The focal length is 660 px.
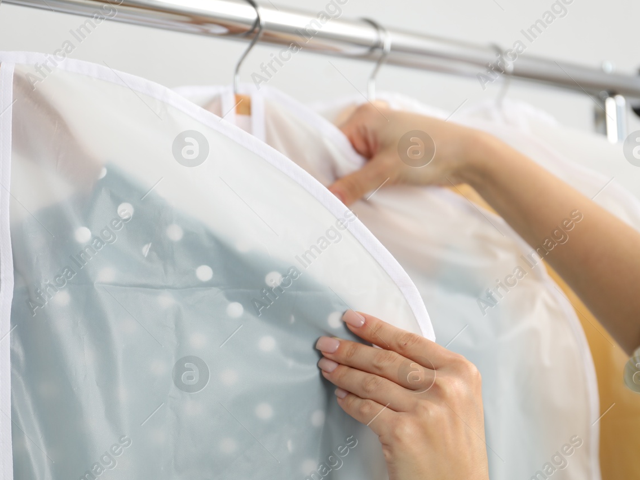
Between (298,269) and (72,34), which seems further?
(72,34)

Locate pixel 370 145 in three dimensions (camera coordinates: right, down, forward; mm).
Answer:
(53, -100, 707)

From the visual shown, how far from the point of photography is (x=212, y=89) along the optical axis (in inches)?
25.8

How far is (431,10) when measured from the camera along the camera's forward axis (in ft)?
3.72

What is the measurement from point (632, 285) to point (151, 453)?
1.68ft

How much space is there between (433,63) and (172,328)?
459 mm

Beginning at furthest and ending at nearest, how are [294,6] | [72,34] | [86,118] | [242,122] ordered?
[294,6] > [72,34] > [242,122] > [86,118]

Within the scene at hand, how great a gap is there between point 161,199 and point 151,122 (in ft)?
0.20

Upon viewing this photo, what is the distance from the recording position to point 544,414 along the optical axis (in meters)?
0.70

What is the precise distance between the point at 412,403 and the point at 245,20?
375mm

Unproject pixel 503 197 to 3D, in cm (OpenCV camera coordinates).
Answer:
(20, -5, 72)

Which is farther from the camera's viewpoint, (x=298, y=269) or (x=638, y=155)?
(x=638, y=155)

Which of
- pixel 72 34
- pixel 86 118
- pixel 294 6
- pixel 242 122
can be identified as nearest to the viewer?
pixel 86 118

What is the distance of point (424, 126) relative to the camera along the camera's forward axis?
706 millimetres

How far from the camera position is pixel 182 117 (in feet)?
1.68

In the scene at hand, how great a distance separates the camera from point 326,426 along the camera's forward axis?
0.56 meters

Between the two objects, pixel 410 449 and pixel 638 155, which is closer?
pixel 410 449

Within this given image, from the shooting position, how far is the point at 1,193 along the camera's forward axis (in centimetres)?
47

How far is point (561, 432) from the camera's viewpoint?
71 centimetres

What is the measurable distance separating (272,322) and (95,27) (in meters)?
0.49

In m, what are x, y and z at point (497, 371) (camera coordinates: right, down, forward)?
(0.18, 0.14, 0.68)

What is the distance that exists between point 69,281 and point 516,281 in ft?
1.56

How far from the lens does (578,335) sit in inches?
28.9
